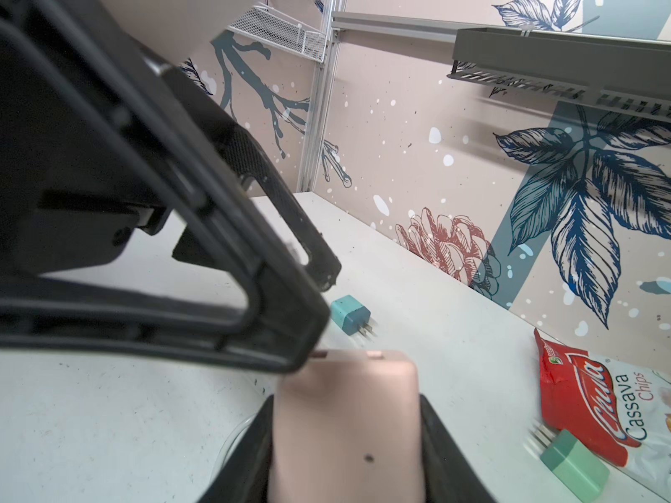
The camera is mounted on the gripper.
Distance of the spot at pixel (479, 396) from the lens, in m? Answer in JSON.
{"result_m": 0.351}
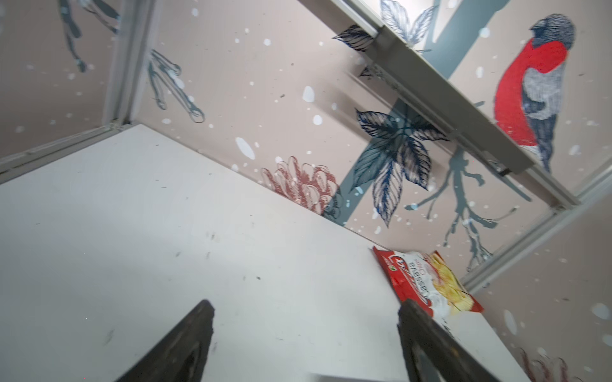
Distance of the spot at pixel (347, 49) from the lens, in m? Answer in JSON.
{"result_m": 0.482}
